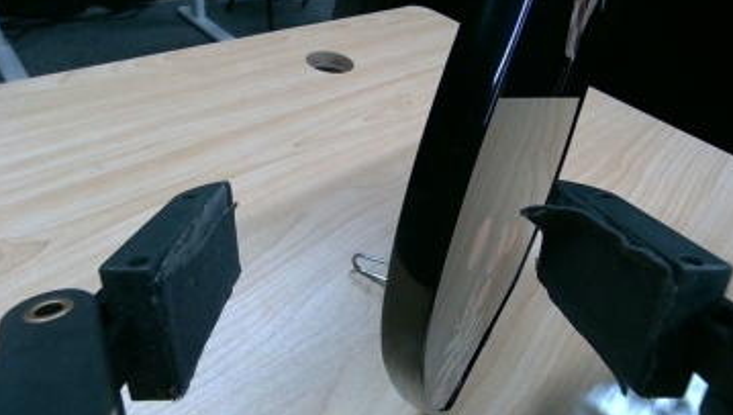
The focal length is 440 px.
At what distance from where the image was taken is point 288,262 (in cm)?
25.6

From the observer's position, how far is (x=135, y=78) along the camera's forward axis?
0.373 meters

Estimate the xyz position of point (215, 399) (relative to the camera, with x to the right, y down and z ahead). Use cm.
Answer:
(-6.7, 8.5, 19.1)

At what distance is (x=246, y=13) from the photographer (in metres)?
2.095

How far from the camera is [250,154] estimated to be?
32.5 cm

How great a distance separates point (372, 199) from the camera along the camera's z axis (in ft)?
1.020

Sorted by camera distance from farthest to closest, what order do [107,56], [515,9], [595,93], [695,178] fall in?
[107,56], [595,93], [695,178], [515,9]

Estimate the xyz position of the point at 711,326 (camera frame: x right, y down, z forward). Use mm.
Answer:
(55, 19, 71)

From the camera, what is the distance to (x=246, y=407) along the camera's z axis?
0.627ft

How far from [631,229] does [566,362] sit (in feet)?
0.609

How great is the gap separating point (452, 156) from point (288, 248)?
0.190m

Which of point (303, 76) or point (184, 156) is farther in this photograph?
point (303, 76)

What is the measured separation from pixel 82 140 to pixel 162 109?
0.211 ft

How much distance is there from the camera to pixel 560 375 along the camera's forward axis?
0.760 feet

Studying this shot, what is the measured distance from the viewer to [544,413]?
214 millimetres

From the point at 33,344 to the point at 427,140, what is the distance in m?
0.073

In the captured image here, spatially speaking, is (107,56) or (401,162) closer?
(401,162)

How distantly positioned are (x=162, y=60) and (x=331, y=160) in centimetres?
20.1

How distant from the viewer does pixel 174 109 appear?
350 millimetres

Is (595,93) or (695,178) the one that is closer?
(695,178)

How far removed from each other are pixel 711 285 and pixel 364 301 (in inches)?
7.37

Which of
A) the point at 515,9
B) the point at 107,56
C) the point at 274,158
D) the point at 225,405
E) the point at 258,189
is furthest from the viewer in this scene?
the point at 107,56

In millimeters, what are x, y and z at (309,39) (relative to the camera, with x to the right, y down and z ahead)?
(-63, -183, 490)
